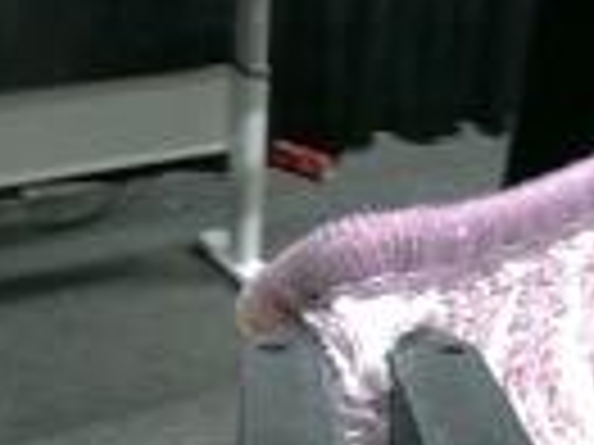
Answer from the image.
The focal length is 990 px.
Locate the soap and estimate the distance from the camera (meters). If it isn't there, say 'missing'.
missing

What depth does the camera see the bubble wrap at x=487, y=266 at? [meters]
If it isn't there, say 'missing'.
missing

